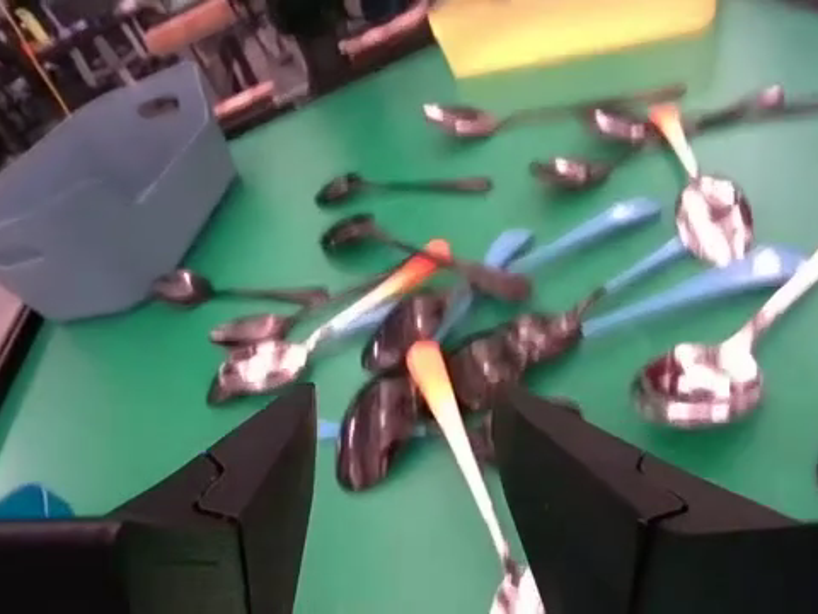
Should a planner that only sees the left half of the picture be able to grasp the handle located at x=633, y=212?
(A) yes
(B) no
(B)
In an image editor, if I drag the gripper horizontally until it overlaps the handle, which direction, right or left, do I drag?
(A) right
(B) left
(A)
